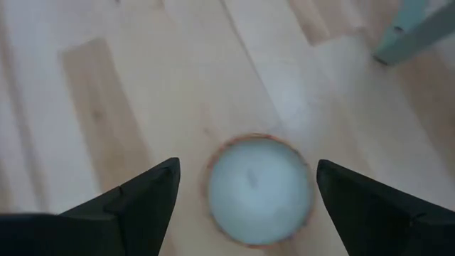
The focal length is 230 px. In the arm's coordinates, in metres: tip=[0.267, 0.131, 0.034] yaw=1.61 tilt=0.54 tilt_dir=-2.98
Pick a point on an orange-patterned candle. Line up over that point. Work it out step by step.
Orange-patterned candle: at (259, 188)
Spot straight below the gripper: (249, 168)
Error right in the picture: about 0.006 m
Error up in the picture: about -0.011 m
Picture right, in the arm's axes = (cos(yaw), sin(yaw)) = (cos(1.61), sin(1.61)) = (-0.039, 0.999)
Picture up, in the arm's axes = (-sin(yaw), cos(yaw)) = (-0.999, -0.039)
Move = error right * picture right + error up * picture up = 0.006 * (-0.039, 0.999) + (-0.011) * (-0.999, -0.039) = (0.011, 0.006) m
Target = tip + move = (0.267, 0.131) + (0.011, 0.006) = (0.278, 0.137) m
Distance to move = sqrt(0.011^2 + 0.006^2) = 0.013 m
Lined up to begin with (within 0.02 m)? 0.013 < 0.02, so yes
